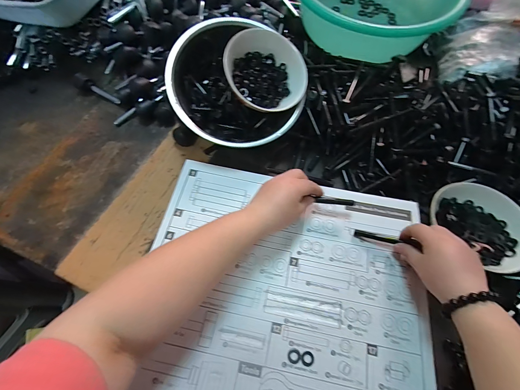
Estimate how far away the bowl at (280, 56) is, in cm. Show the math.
Endpoints: (223, 69), (307, 69)
Physical size: about 13.4 cm
Apparent size = 307 - 223 = 84 px
Focal length: about 260 px
Distance = focal length * physical size / apparent size = 260 * 13.4 / 84 = 41.5 cm
